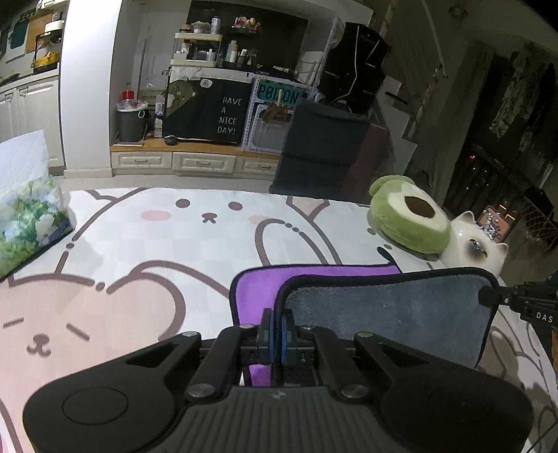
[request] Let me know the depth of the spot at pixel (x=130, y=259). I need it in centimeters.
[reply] About 29.7 cm.
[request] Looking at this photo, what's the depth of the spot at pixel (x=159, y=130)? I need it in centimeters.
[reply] About 170.7 cm.
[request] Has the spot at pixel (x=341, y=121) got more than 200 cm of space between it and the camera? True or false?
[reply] False.
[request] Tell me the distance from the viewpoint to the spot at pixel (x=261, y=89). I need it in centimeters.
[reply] About 156.2 cm.
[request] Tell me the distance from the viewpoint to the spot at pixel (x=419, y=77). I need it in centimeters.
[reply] About 161.7 cm.
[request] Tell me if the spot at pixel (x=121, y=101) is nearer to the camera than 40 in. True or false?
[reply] False.
